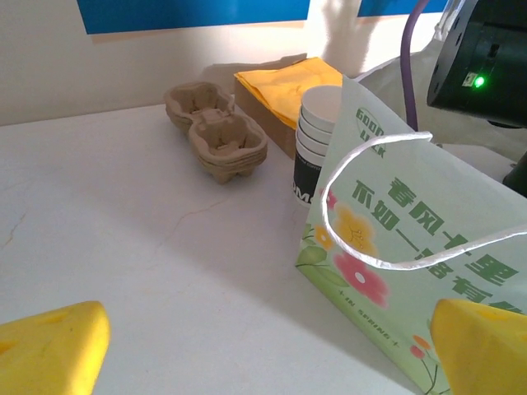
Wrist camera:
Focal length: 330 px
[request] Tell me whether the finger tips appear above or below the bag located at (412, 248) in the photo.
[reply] In the photo, the finger tips are below the bag located at (412, 248).
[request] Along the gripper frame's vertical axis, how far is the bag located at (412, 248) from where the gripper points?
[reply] Move the gripper 7 cm down.
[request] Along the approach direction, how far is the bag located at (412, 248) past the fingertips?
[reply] 13 cm.
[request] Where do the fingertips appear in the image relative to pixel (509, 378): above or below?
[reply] In the image, the fingertips are above pixel (509, 378).
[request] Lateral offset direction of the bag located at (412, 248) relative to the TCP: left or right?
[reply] Pretty sure it's right.
